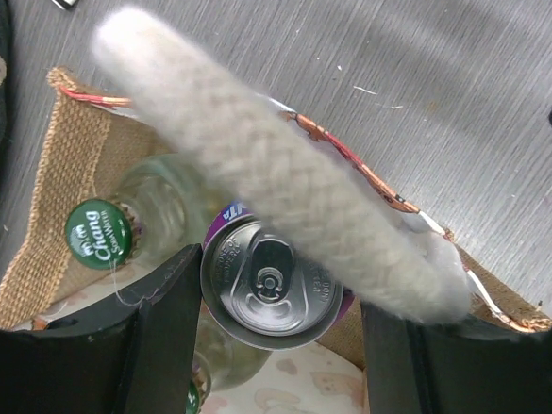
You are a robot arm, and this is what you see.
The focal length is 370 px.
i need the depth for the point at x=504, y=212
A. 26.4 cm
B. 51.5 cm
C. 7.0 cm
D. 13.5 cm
A.
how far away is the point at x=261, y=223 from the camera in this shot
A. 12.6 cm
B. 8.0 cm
A.
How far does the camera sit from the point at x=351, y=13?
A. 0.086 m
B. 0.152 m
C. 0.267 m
C.
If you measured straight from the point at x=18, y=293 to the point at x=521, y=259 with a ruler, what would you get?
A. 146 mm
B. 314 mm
B.
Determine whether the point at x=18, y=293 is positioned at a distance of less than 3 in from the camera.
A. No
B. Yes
A.
